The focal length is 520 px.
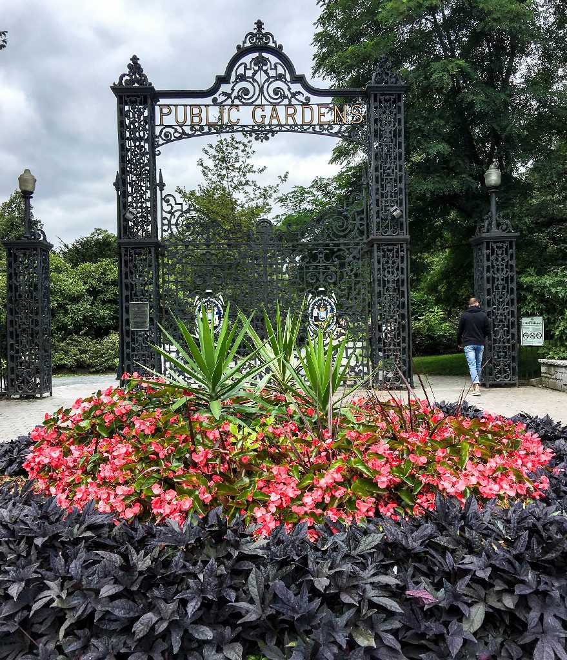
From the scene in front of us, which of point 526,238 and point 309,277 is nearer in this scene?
point 309,277

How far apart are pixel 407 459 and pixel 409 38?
43.3 ft

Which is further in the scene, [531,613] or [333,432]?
[333,432]

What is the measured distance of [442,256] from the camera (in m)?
19.8

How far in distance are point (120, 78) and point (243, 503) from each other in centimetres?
935

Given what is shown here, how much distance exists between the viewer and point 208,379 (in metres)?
3.02

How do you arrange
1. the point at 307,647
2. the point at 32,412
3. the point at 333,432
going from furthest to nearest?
1. the point at 32,412
2. the point at 333,432
3. the point at 307,647

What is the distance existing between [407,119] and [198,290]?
263 inches

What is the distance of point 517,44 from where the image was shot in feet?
40.3

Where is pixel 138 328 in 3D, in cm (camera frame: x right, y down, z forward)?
(-260, -3, 924)

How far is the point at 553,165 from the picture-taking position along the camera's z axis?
11.7 m

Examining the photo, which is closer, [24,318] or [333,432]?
[333,432]

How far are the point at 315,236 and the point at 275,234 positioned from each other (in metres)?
0.78

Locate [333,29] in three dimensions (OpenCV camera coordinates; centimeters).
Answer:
(139, -829, 1425)

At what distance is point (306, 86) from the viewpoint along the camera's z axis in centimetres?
938

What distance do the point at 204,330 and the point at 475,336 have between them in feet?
25.6

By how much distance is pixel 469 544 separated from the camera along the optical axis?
1.92m

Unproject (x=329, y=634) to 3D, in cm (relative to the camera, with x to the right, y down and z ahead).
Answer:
(14, 96, 162)

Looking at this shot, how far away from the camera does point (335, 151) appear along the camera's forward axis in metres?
14.1

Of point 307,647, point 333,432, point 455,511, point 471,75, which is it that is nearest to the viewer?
point 307,647

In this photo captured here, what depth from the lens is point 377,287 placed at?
9.49 m

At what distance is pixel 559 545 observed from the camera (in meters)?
1.83

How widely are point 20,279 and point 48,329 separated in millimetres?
1071
